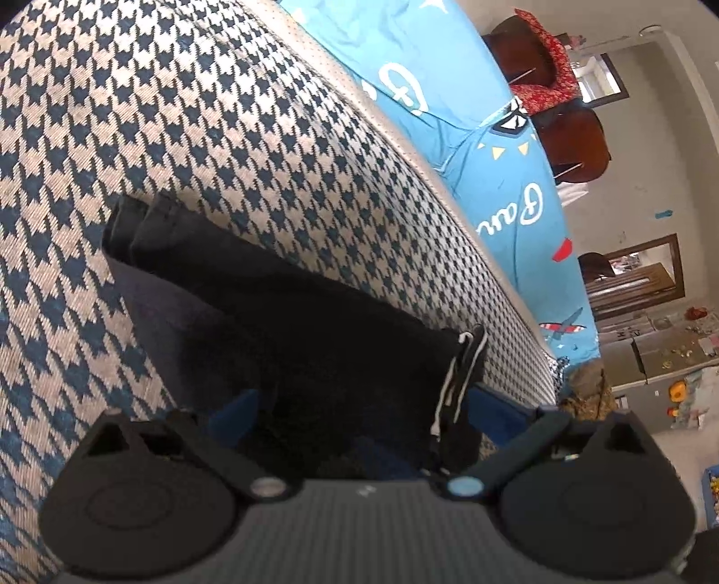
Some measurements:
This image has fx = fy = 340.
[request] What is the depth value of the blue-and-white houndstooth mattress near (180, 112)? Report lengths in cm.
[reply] 17.0 cm.
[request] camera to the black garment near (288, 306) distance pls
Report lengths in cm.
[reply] 21.1 cm.
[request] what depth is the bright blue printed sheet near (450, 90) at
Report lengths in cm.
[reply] 34.8 cm.
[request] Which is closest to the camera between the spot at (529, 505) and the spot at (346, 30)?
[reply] The spot at (529, 505).
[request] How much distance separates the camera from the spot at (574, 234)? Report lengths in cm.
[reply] 335.5 cm.
